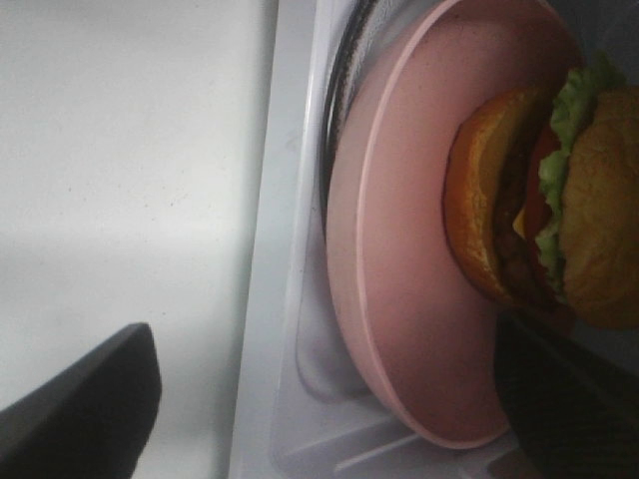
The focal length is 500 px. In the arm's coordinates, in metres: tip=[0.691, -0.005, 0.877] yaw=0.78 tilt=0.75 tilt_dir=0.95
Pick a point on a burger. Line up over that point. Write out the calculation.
Burger: pixel (559, 191)
Going straight down, the gripper lands at: (131, 251)
Gap right in the picture ≈ 0.120 m
Gap up in the picture ≈ 0.025 m
Picture right, in the arm's axes = (cos(yaw), sin(yaw)) = (cos(0.78), sin(0.78)) = (0.711, 0.703)
Picture up, in the arm's axes = (-sin(yaw), cos(yaw)) = (-0.703, 0.711)
Move = gap right × picture right + gap up × picture up = 0.120 × (0.711, 0.703) + 0.025 × (-0.703, 0.711) = (0.068, 0.102) m
Target = tip + move = (0.691, -0.005) + (0.068, 0.102) = (0.759, 0.097) m
Length of the move = √(0.068² + 0.102²) = 0.123 m
Lined up before moving (within 0.02 m)? 0.123 ≥ 0.02, so no
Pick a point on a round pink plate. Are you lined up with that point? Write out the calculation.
Round pink plate: pixel (399, 250)
Going straight down, the gripper lands at: (131, 251)
Gap right in the picture ≈ 0.099 m
Gap up in the picture ≈ -0.008 m
Picture right, in the arm's axes = (cos(yaw), sin(yaw)) = (cos(0.78), sin(0.78)) = (0.711, 0.703)
Picture up, in the arm's axes = (-sin(yaw), cos(yaw)) = (-0.703, 0.711)
Move = gap right × picture right + gap up × picture up = 0.099 × (0.711, 0.703) + (-0.008) × (-0.703, 0.711) = (0.076, 0.064) m
Target = tip + move = (0.691, -0.005) + (0.076, 0.064) = (0.767, 0.059) m
Length of the move = √(0.076² + 0.064²) = 0.099 m
Lined up (within 0.02 m)? 0.099 ≥ 0.02, so no
